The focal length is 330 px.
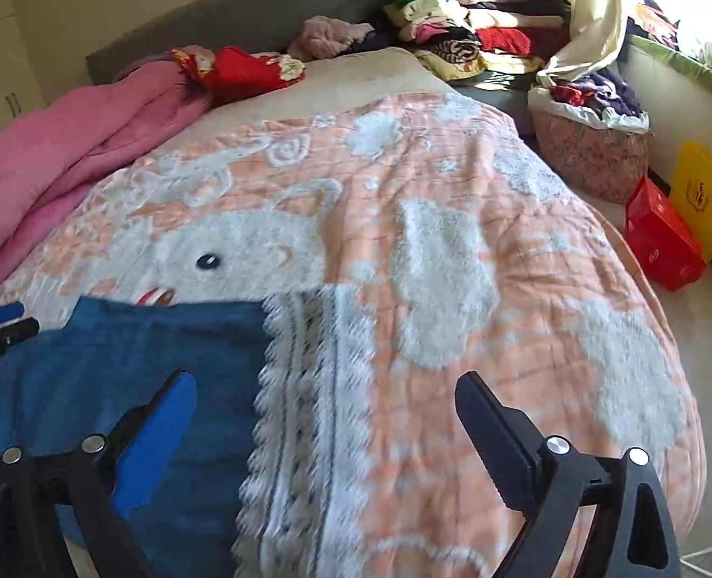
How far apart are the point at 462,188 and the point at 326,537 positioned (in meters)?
0.33

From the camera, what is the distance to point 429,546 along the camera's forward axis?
5.36 inches

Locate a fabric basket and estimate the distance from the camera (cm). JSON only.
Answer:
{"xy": [593, 150], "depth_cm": 91.7}

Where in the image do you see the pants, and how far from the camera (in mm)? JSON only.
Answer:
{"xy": [122, 361], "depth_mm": 226}

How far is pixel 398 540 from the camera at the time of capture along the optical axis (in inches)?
5.55

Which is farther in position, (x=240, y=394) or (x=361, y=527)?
(x=240, y=394)

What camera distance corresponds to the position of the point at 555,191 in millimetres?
311

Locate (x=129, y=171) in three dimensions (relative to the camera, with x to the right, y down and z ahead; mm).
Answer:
(-531, -281, 618)

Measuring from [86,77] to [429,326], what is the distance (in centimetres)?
288.2

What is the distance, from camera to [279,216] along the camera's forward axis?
1.169 feet

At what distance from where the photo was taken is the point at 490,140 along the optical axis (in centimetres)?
41.2

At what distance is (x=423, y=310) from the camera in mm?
235

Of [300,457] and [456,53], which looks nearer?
[300,457]

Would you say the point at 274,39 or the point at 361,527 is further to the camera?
the point at 274,39

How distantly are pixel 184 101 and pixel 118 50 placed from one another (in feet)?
4.79

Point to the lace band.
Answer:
[306,415]

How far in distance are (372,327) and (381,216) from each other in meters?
0.12

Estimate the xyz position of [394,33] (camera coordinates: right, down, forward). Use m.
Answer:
(0.231, -1.297, 1.324)

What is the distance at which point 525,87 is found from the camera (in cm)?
120.6

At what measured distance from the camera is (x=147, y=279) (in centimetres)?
31.3
